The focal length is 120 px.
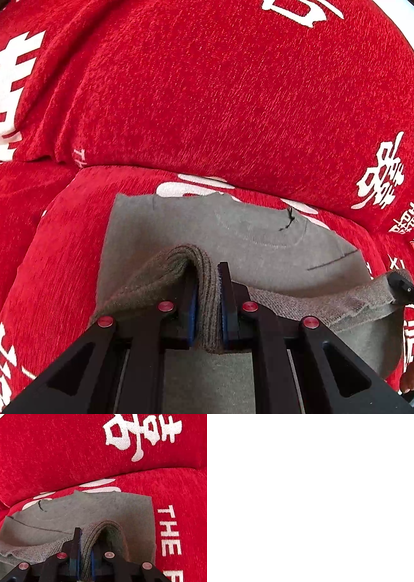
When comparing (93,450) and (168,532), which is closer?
(168,532)

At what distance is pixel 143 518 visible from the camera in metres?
0.203

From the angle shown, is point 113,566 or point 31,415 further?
point 31,415

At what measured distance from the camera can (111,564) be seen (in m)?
0.071

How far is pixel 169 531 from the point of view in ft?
0.604

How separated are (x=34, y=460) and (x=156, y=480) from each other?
0.308 meters

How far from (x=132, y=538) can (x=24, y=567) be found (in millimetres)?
159

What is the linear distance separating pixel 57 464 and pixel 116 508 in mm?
174

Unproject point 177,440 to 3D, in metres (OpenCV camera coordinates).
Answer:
(0.177, -0.132, 0.227)

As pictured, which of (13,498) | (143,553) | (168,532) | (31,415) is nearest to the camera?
(143,553)

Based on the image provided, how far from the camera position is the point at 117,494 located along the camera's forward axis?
0.875 feet

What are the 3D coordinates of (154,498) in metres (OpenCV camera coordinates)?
(0.109, 0.001, 0.245)

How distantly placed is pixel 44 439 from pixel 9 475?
17.8 centimetres

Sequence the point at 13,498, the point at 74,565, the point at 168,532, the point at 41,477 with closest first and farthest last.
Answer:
the point at 74,565, the point at 168,532, the point at 41,477, the point at 13,498

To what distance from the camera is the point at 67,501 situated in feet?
1.009

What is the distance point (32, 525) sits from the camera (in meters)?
0.278

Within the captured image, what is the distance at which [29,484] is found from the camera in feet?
1.058

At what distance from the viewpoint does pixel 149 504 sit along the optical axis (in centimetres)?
22.0

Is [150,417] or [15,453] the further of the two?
[15,453]

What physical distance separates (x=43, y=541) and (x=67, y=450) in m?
0.209

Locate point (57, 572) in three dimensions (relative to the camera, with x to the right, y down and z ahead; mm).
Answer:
(-25, 44, 59)

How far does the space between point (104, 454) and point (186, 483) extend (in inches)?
8.23

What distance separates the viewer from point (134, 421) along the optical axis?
0.210m
